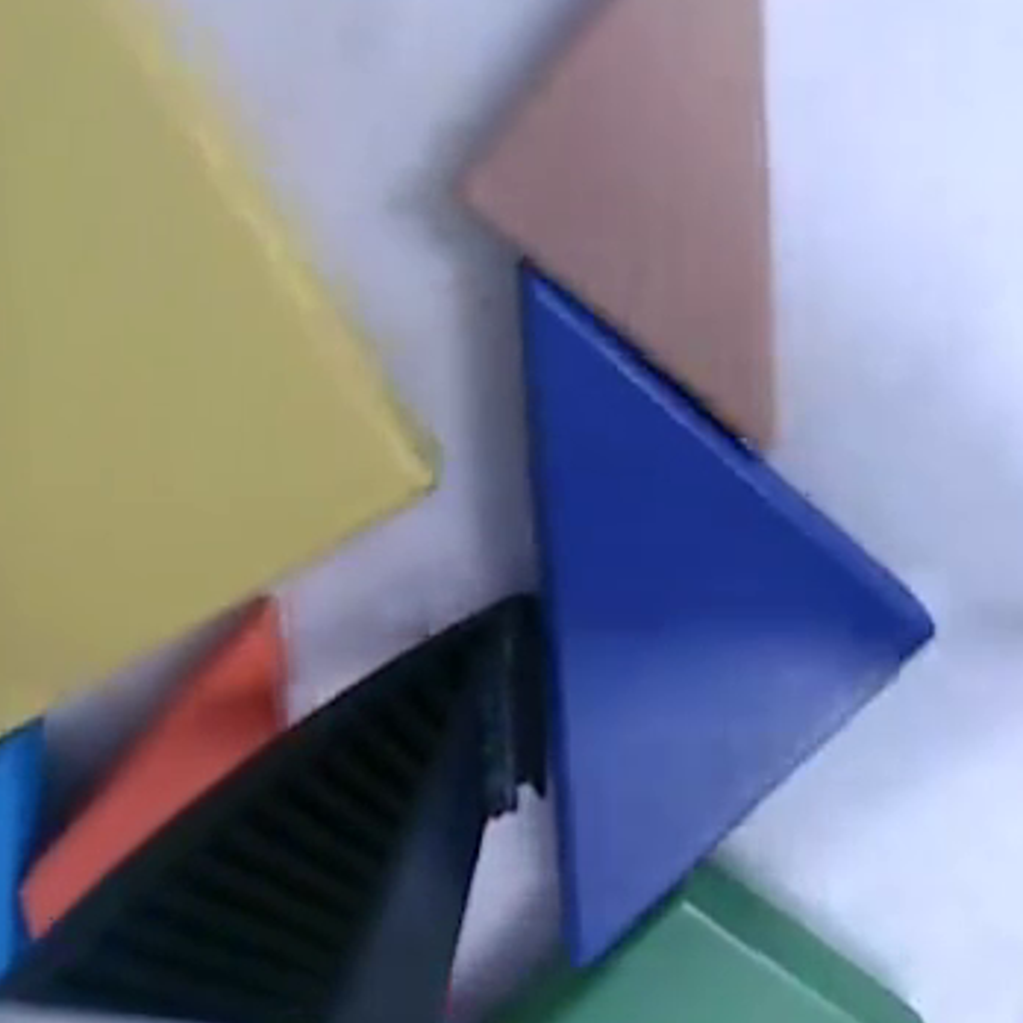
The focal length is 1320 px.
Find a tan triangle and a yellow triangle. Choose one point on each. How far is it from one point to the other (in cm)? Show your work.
Tan triangle: pixel (659, 157), depth ≈ 9.9 cm
Yellow triangle: pixel (45, 363), depth ≈ 10.1 cm
Offset across the image ≈ 4.9 cm
Depth offset = 10.1 - 9.9 = 0.2 cm
Distance = √(offset across the image² + depth offset²) = √(4.9² + 0.2²) = 4.9 cm
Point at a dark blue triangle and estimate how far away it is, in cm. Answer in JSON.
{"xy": [674, 598], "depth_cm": 10.7}
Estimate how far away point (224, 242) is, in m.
0.099
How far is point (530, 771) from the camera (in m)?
0.116
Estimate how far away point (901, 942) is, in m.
0.127
